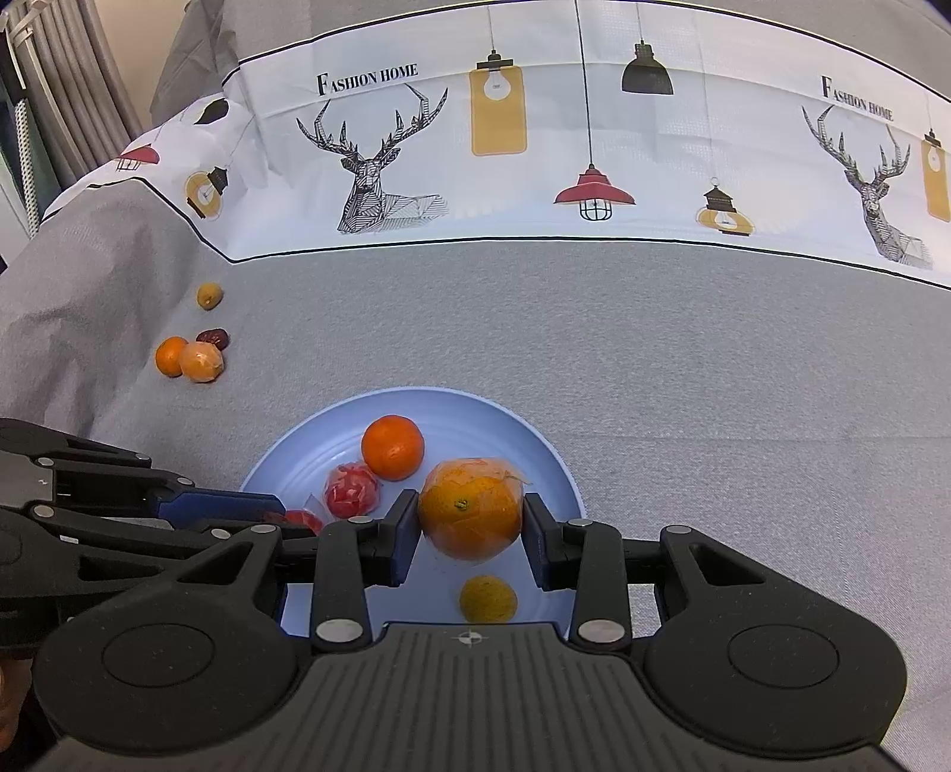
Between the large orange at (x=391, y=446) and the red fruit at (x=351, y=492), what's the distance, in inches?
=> about 1.3 in
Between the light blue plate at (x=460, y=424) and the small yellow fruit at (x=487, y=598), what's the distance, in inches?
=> about 4.1 in
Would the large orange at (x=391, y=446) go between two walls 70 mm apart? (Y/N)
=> Y
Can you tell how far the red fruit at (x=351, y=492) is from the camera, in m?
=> about 0.229 m
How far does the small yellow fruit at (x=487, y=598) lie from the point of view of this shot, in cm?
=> about 19.1 cm
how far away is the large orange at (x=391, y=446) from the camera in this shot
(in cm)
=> about 24.4 cm
